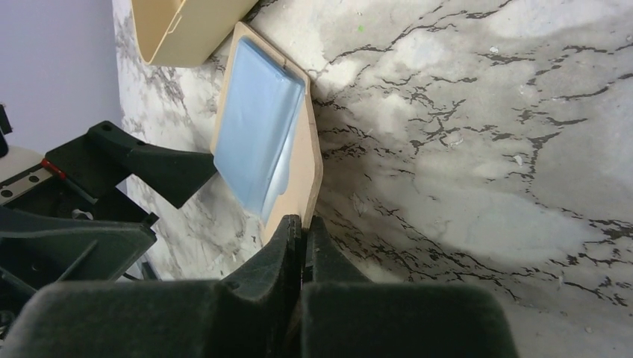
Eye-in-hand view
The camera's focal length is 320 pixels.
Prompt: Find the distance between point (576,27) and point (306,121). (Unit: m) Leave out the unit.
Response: 0.101

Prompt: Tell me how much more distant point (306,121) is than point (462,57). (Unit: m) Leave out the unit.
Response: 0.044

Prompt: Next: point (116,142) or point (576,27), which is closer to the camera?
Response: point (576,27)

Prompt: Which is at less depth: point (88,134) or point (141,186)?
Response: point (88,134)

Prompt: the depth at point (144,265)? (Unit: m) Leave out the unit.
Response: 0.578

